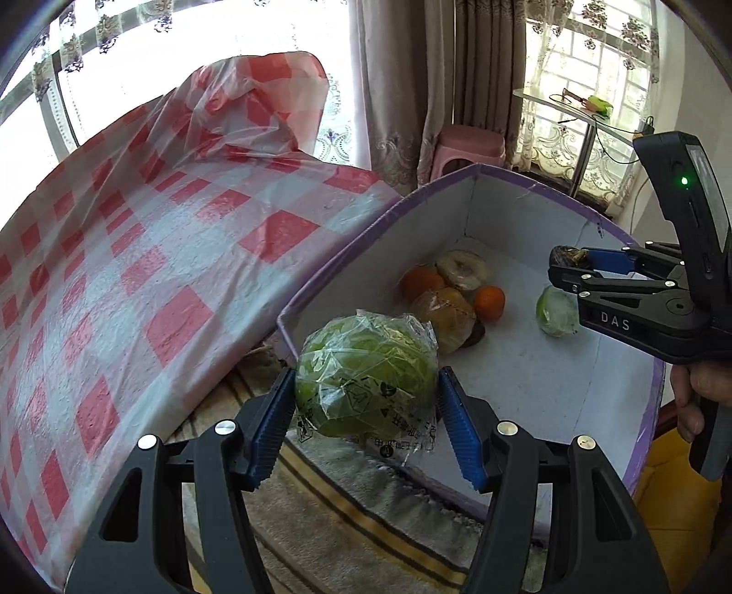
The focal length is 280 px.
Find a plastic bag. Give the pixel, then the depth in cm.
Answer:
(366,377), 9.0 cm

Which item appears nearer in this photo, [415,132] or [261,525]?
[261,525]

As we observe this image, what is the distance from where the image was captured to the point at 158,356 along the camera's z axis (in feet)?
0.54

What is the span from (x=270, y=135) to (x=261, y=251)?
0.20 m

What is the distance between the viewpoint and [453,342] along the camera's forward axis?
0.816 ft

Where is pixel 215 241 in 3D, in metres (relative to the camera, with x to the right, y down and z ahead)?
(-0.144, -0.059, 0.236)

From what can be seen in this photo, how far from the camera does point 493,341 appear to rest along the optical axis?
0.911ft

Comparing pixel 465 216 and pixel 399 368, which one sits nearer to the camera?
pixel 399 368

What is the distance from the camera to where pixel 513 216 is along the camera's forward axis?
1.041ft

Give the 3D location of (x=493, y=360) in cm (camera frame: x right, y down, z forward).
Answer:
(12.9, 5.8, 26.5)

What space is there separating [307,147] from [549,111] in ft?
5.28

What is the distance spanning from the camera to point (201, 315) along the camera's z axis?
7.22 inches

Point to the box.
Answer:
(476, 172)

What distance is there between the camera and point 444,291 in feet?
0.86

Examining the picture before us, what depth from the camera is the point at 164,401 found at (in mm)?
140

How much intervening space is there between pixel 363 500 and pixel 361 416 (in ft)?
0.22

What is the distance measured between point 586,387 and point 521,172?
165.9cm

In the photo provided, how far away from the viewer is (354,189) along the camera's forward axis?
0.876 ft
